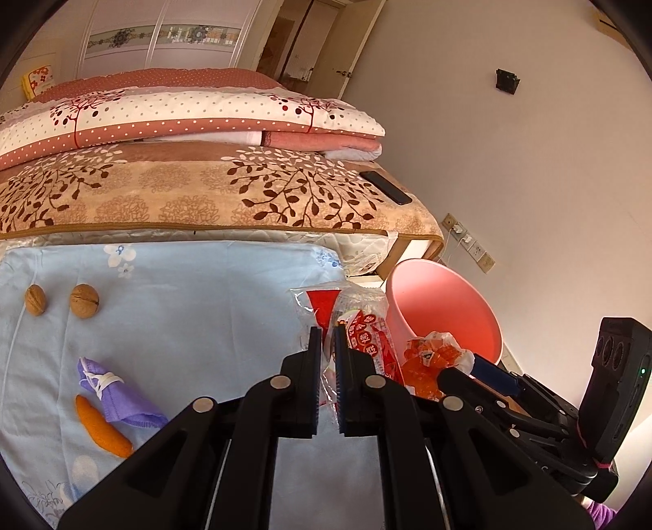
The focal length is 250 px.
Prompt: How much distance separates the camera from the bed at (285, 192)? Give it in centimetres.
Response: 46.0 cm

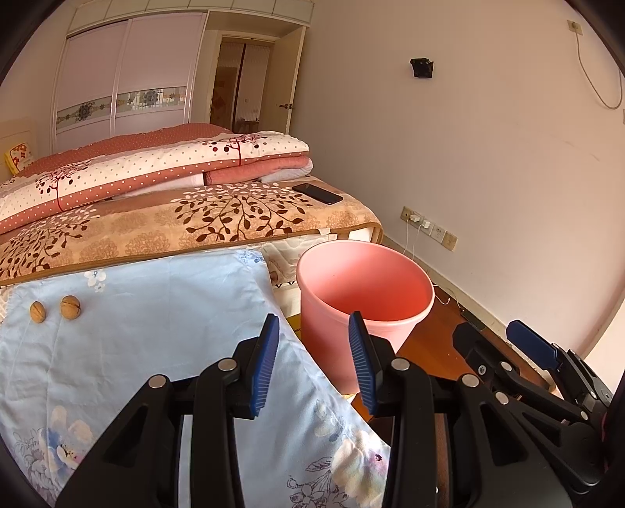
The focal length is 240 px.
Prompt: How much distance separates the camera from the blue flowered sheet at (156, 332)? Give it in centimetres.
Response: 24.9 cm

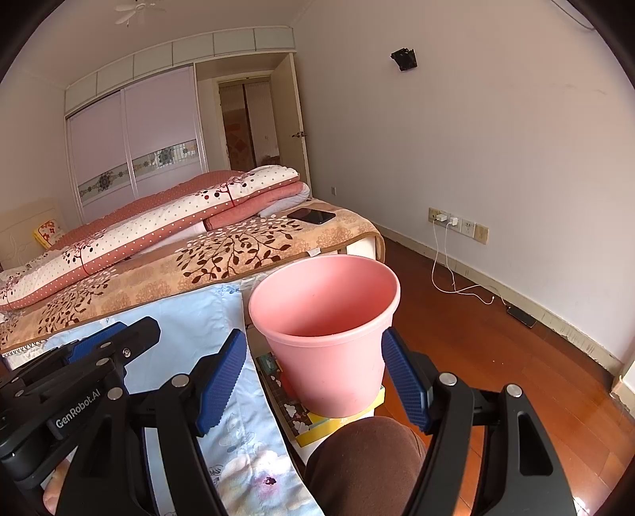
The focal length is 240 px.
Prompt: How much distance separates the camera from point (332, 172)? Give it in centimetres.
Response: 230.3 cm

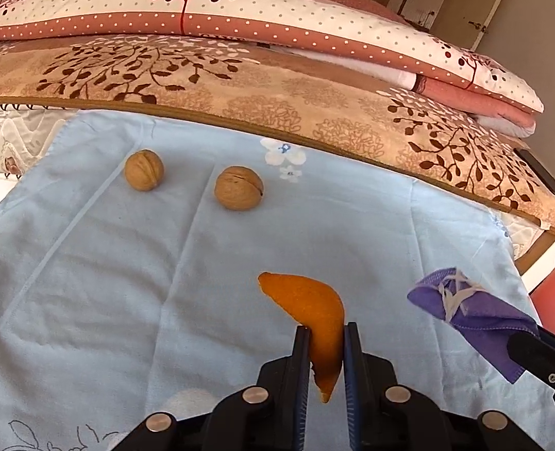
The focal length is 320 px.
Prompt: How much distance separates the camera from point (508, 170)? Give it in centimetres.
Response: 47.5 cm

